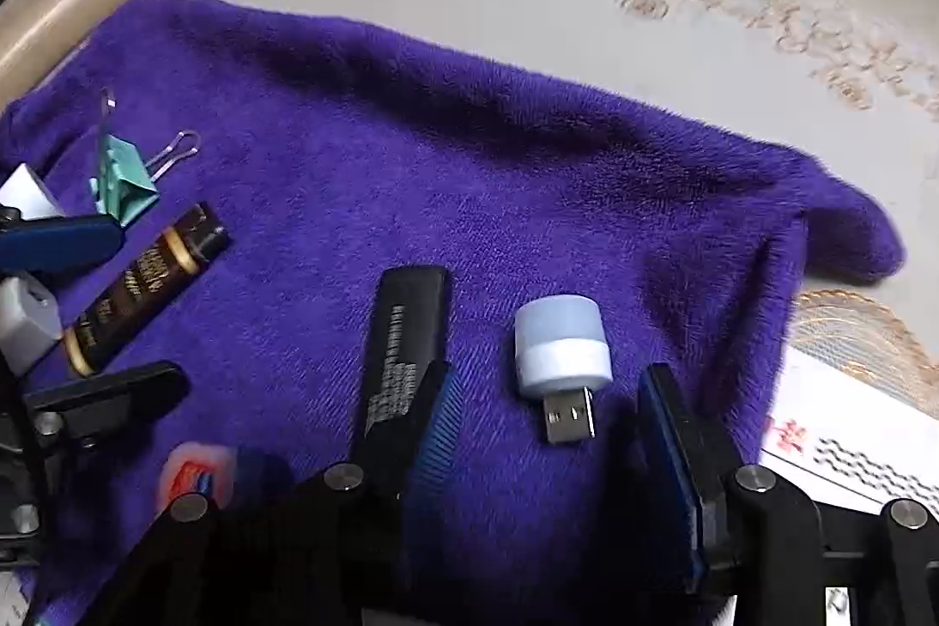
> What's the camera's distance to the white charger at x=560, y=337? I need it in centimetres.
12.2 centimetres.
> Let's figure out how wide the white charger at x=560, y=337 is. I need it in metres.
Around 0.022 metres, I'd say.
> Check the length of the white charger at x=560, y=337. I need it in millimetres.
That's around 36 millimetres.
